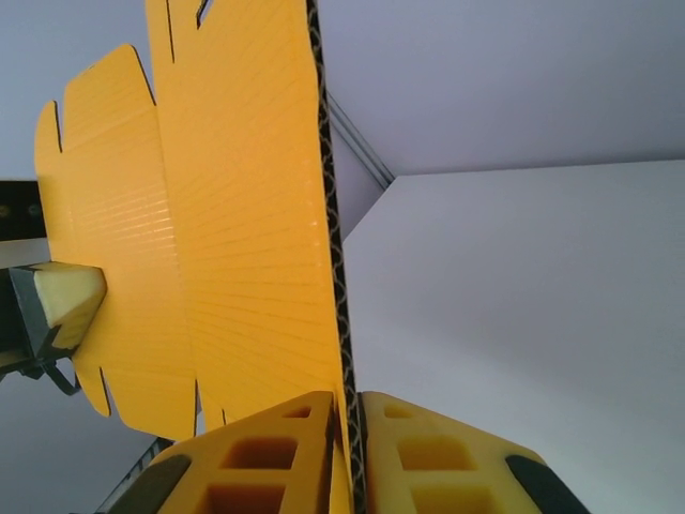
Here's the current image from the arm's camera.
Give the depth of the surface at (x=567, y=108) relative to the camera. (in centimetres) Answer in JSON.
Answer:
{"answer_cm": 52}
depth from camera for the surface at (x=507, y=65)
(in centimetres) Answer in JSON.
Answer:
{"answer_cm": 52}
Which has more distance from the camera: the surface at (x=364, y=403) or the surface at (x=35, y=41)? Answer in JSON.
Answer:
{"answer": "surface at (x=35, y=41)"}
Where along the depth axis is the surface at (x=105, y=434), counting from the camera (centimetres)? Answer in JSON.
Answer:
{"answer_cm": 78}
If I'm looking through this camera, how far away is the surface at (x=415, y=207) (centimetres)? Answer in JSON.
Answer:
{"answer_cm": 79}
